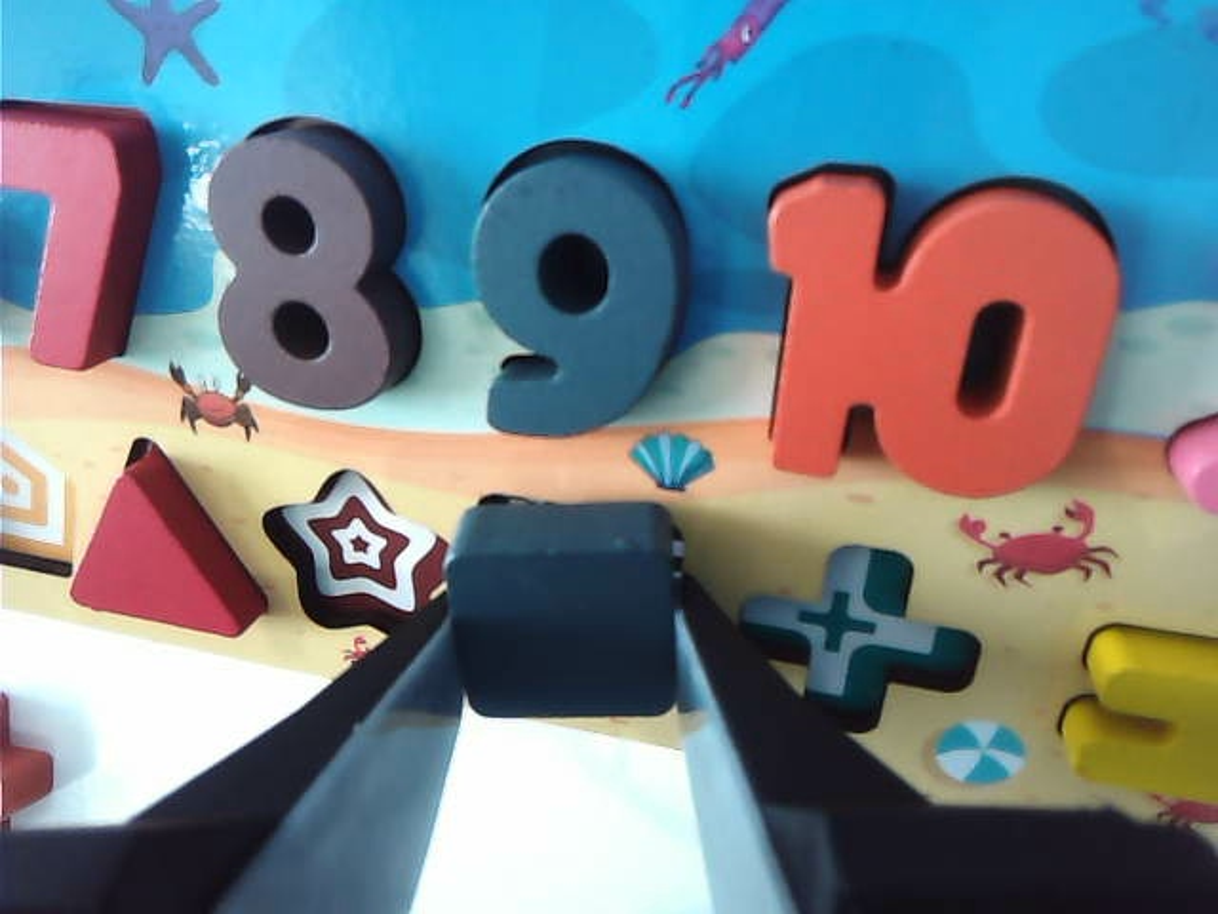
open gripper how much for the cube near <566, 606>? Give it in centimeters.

The cube near <566, 606>: about 3.0 cm.

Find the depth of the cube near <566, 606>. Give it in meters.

0.113 m from the camera.

